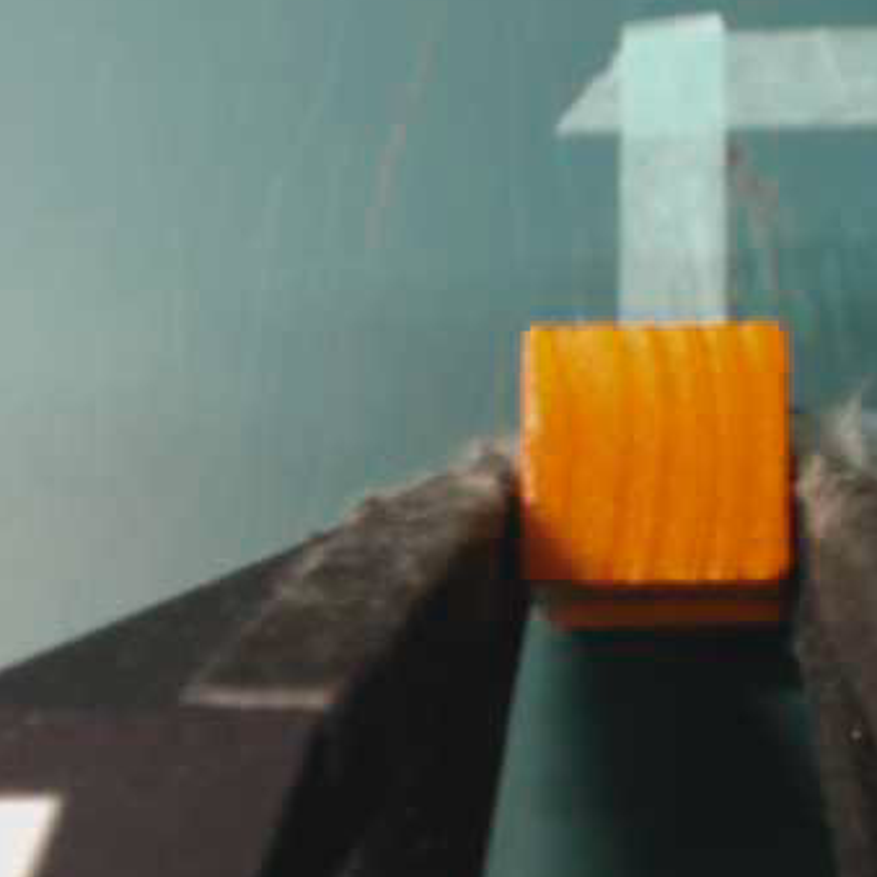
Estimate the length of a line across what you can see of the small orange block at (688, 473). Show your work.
Physical size ≈ 2.3 cm
Endpoints: (521, 473), (787, 473)
Size in the image = 787 − 521 = 266 px
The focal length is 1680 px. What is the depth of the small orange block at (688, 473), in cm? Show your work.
Depth = focal length × physical size / size in the image = 1680 × 2.3 / 266 = 14.5 cm
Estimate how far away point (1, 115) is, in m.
0.194
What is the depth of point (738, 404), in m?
0.147
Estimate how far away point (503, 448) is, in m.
0.179
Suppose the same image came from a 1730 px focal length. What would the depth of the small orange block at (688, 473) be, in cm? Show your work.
Depth = focal length × physical size / size in the image = 1730 × 2.3 / 266 = 15.0 cm
